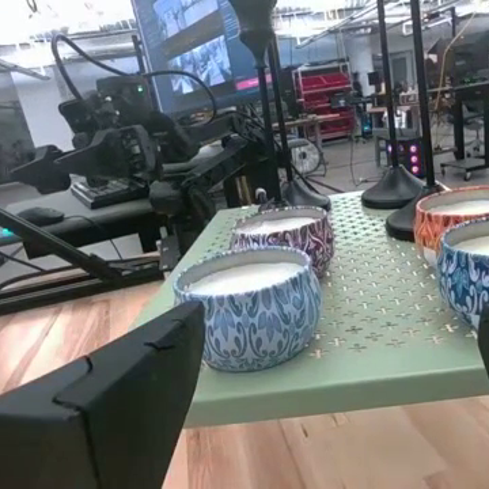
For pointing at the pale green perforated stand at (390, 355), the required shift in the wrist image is down.
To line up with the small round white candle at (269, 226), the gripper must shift left.
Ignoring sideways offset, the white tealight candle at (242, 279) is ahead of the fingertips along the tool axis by 0.07 m.
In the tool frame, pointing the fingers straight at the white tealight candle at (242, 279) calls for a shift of 0.04 m to the left and 0.02 m down.
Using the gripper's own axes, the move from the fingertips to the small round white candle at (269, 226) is 0.03 m to the left, 0.02 m down and 0.15 m forward.
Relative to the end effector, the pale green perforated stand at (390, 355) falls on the right.
